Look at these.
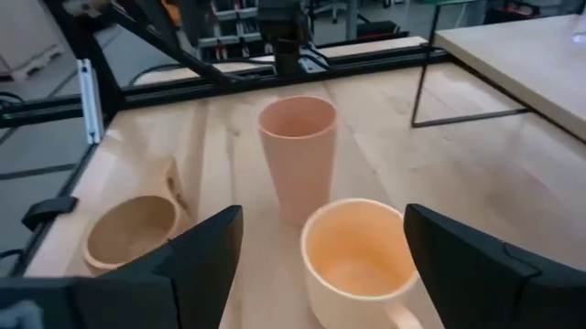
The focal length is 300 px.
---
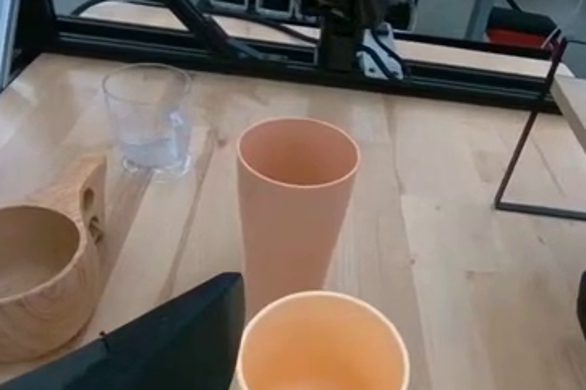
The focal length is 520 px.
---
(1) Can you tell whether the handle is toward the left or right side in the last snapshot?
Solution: Left
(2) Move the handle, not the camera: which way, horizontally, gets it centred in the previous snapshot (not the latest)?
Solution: Left
